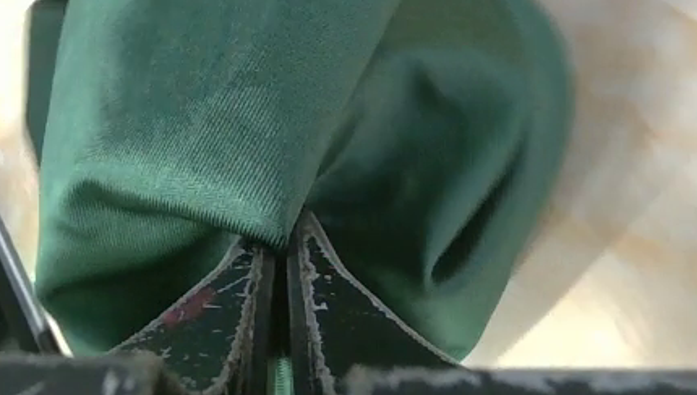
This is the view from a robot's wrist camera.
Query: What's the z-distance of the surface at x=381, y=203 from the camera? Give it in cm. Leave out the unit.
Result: 16.4
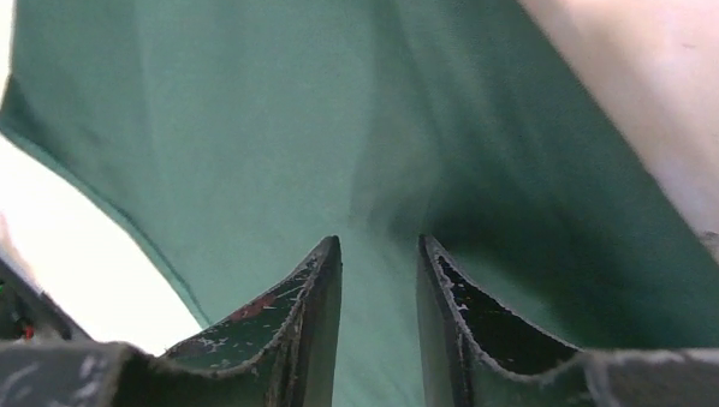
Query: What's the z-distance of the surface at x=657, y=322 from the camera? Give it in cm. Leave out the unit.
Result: 11.9
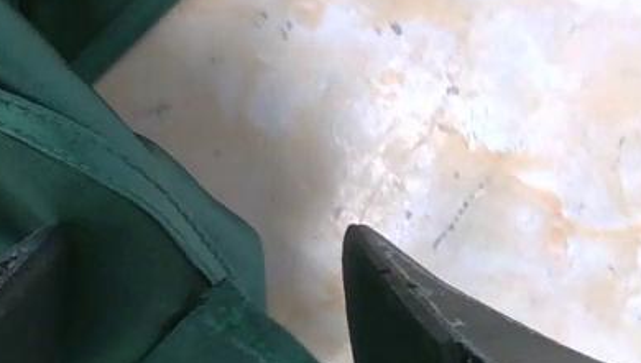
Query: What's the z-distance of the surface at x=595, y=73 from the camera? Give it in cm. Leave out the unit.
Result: 19.3
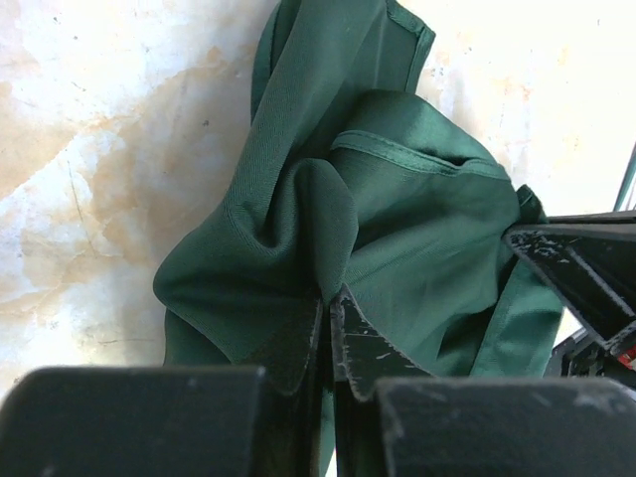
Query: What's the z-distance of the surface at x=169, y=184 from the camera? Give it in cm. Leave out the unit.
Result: 16.8
